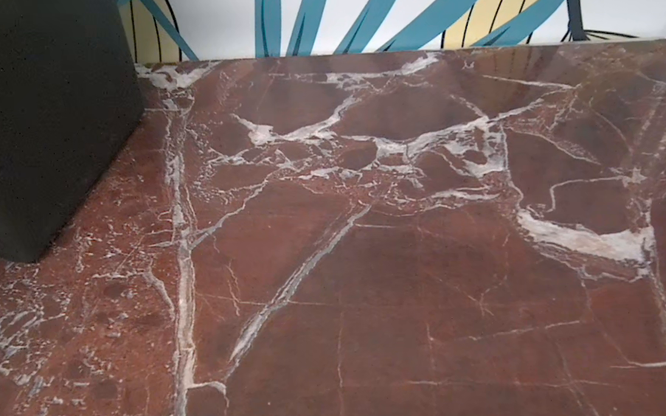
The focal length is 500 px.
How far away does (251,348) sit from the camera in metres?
0.219

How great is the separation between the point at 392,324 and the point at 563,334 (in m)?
0.075

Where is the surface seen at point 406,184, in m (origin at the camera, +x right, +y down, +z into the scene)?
(0.042, -0.011, 0.294)

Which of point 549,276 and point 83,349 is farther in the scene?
point 549,276

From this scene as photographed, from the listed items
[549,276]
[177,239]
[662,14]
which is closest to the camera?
[549,276]

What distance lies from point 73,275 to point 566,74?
34.6cm

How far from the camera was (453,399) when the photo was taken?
0.201 m

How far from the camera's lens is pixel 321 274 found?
0.248 m

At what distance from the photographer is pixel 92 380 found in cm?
20.8

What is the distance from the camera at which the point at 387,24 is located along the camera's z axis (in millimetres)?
430

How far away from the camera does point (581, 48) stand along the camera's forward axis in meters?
0.397

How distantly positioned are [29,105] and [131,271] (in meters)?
0.087

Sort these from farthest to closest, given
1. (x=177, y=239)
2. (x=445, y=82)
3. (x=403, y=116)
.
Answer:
1. (x=445, y=82)
2. (x=403, y=116)
3. (x=177, y=239)

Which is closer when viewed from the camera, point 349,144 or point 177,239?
point 177,239

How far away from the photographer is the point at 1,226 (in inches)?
9.09

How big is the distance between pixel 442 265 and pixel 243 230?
107mm

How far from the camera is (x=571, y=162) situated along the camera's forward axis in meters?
0.305

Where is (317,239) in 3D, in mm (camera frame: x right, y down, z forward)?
(-9, 16, 265)

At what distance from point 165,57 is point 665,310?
39.8 centimetres

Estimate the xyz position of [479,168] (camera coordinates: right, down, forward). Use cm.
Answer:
(8.6, -2.0, 30.4)

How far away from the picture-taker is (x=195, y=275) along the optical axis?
249 mm

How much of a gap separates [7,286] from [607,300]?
0.295 metres

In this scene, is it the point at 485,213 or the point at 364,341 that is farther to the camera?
the point at 485,213
